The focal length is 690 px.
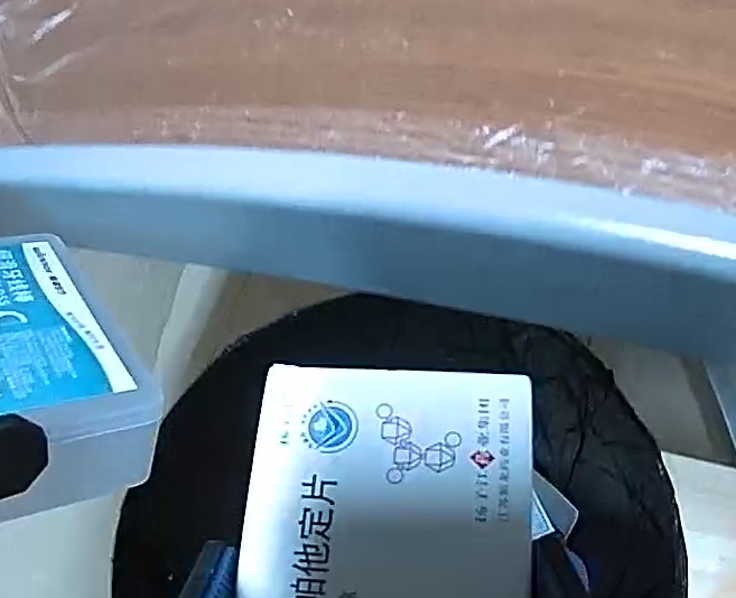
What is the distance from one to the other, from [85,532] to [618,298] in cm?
114.0

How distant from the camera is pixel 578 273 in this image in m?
0.124

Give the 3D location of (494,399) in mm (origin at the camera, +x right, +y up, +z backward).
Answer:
(23, -18, -121)

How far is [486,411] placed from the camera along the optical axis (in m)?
0.120

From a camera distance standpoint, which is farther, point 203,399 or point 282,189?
point 203,399

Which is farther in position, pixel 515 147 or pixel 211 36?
pixel 211 36

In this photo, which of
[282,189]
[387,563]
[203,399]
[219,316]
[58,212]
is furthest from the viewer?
[219,316]

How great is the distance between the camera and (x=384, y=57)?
0.180 metres

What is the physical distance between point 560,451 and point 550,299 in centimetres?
13.8

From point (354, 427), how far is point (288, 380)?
1.6cm

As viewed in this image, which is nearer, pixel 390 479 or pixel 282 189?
pixel 390 479

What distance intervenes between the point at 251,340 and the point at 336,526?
0.203 m

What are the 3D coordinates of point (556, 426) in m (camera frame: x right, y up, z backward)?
(0.074, -0.049, -0.261)

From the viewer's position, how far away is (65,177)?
163mm

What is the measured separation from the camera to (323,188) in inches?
5.32

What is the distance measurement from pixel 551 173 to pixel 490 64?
0.041m

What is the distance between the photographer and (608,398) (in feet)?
0.830

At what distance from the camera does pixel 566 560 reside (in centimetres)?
10.2

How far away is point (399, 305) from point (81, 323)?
170mm

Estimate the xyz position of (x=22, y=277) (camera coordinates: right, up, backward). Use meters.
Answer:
(-0.086, 0.008, -0.157)

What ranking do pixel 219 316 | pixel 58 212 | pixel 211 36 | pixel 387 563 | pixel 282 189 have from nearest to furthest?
1. pixel 387 563
2. pixel 282 189
3. pixel 58 212
4. pixel 211 36
5. pixel 219 316

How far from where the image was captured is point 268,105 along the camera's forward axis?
18.3cm

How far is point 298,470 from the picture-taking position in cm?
11.9
